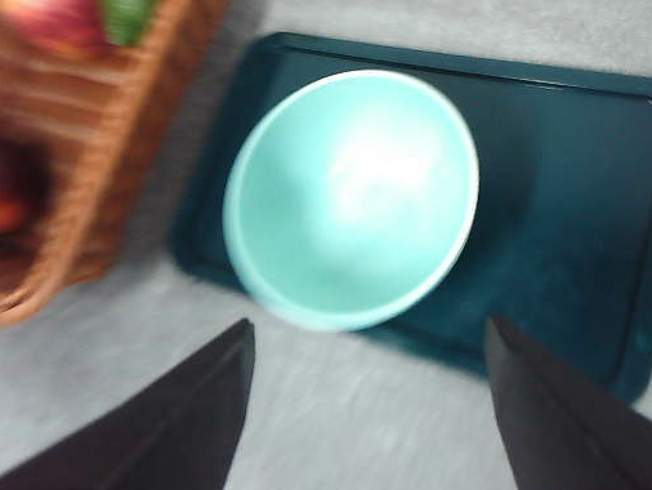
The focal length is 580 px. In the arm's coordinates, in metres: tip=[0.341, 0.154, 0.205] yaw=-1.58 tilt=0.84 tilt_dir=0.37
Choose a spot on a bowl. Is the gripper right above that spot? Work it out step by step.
Bowl: at (349, 195)
Where the gripper would land: (508, 393)
Offset right in the picture ~ -0.075 m
Offset up in the picture ~ 0.104 m
Picture right, in the arm's axes = (cos(yaw), sin(yaw)) = (cos(-1.58), sin(-1.58)) = (-0.009, -1.000)
Picture up, in the arm's axes = (-sin(yaw), cos(yaw)) = (1.000, -0.009)
Move = offset right * picture right + offset up * picture up = -0.075 * (-0.009, -1.000) + 0.104 * (1.000, -0.009) = (0.105, 0.074) m
Goal = tip + move = (0.341, 0.154) + (0.105, 0.074) = (0.446, 0.228) m
Length of the move = sqrt(0.105**2 + 0.074**2) = 0.128 m
Lined up (within 0.02 m)? 0.128 >= 0.02, so no
